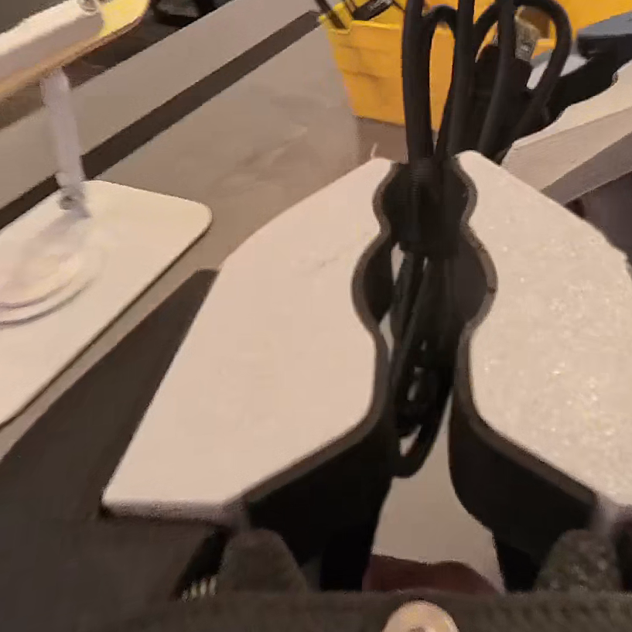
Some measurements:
Where along the depth axis is the surface at column 258, row 613, counting from the camera? 5.7 centimeters from the camera.
What's the 3D distance the surface at column 289, row 32 to the surface at column 616, row 123? Best guess: 70.4 centimeters.
Tell me how far into the scene the surface at column 492, row 148 sits, measured from the camera. 14.6 centimeters, roughly.
